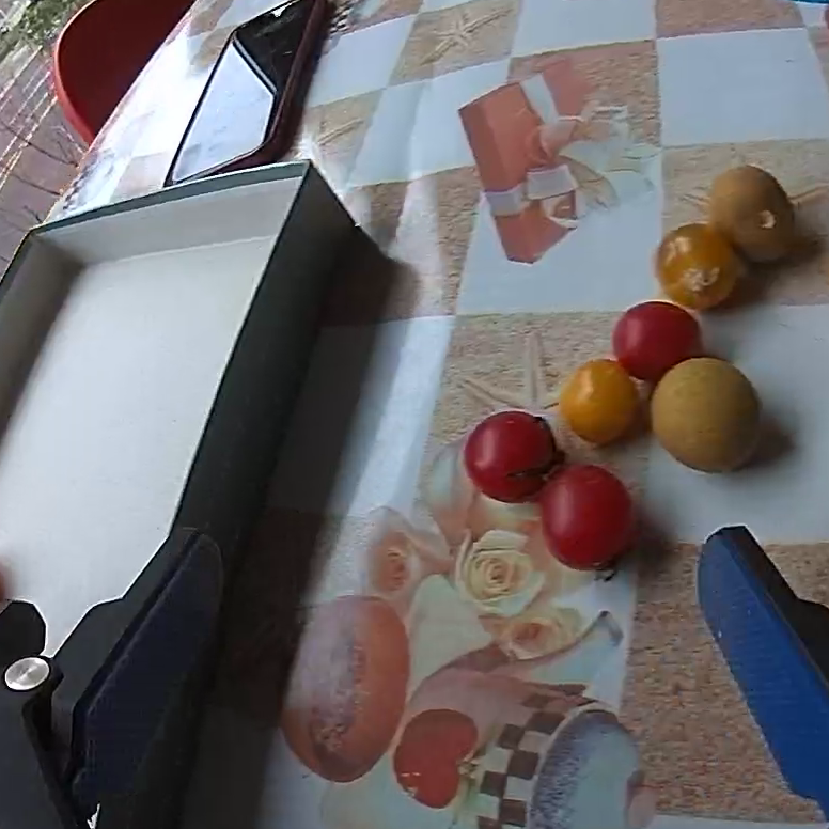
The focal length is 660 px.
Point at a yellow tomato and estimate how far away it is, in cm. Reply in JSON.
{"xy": [600, 397], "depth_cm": 15.8}
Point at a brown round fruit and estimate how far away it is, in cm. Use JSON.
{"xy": [701, 403], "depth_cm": 14.0}
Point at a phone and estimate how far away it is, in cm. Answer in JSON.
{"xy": [245, 119], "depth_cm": 31.8}
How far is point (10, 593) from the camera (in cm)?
22.3
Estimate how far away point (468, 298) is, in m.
0.210
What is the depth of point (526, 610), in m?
0.156
